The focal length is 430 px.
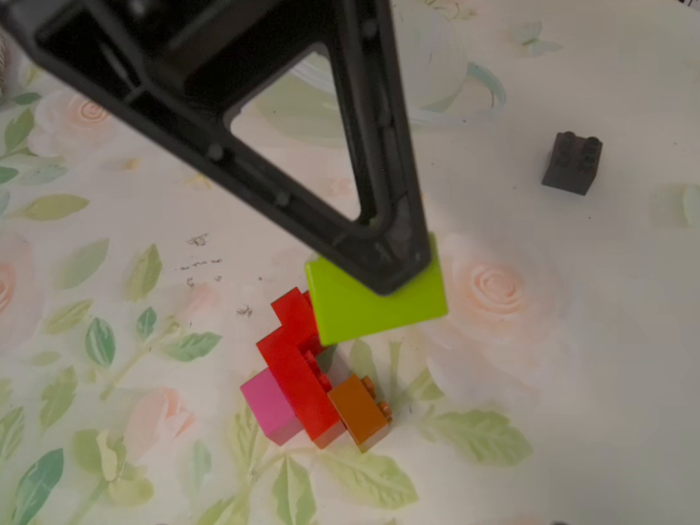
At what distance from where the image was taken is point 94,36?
0.07 metres

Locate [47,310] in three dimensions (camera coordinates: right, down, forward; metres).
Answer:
(-0.216, 0.033, 0.313)

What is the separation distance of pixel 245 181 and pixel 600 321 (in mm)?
257

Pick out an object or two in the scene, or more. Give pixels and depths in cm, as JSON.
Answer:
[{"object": "pink brick", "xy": [267, 401], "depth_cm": 23.7}, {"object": "black brick", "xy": [573, 163], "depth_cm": 30.5}]

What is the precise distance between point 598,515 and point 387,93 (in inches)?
9.39

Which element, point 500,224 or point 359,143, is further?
point 500,224

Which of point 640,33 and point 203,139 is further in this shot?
point 640,33

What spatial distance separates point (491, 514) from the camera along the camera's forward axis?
225 mm

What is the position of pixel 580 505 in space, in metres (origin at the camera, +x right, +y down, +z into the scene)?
(0.124, 0.122, 0.222)

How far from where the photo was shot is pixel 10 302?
319 millimetres

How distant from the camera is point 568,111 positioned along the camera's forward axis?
34.9 cm

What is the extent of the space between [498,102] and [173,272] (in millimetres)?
283

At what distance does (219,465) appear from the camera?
0.25 meters

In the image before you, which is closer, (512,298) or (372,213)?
(372,213)

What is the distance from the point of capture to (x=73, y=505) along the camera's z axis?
0.25 meters

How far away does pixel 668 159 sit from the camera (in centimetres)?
31.9

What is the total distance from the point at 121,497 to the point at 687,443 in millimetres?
323

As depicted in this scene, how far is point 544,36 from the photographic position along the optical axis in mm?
392
